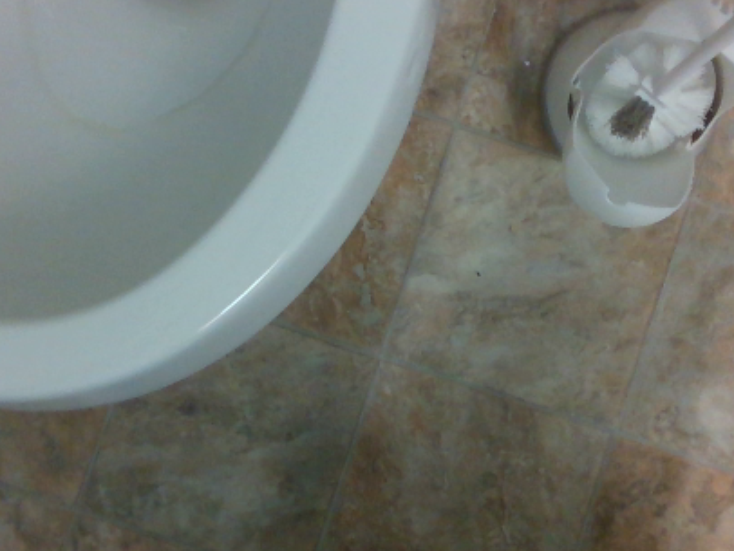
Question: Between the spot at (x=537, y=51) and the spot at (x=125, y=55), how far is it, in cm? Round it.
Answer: 35 centimeters

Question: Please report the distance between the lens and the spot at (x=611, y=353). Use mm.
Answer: 906 millimeters

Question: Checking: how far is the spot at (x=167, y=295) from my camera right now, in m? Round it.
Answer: 0.53 meters

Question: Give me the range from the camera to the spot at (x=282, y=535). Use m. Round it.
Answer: 0.91 meters

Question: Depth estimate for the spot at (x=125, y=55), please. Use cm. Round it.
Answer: 71 centimeters

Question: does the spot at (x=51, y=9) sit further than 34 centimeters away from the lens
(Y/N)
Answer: Y

